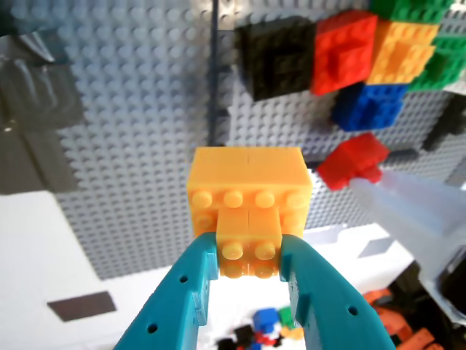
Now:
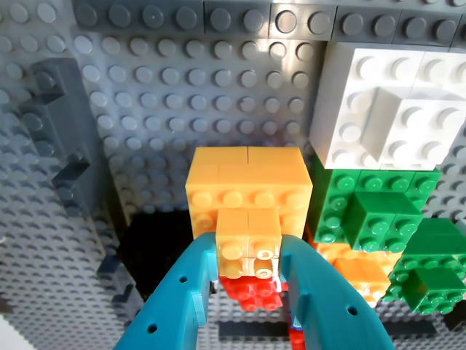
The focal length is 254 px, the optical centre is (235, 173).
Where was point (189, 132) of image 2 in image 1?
out of view
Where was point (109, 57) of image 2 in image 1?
out of view
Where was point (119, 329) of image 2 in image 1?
[181, 201]
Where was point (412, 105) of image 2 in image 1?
out of view
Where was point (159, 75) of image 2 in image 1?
out of view
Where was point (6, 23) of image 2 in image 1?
out of view
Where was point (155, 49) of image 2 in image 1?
out of view
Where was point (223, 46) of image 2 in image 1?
out of view
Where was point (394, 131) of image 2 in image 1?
out of view
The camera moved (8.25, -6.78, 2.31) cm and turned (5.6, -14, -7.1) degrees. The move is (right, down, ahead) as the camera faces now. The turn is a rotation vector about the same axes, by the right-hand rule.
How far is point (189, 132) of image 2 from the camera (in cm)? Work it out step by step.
Same point in image 1: out of view, so can't triangulate
Estimated depth ≈ 8.8 cm
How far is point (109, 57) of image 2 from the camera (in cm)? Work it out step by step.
Same point in image 1: out of view, so can't triangulate
Estimated depth ≈ 7.5 cm
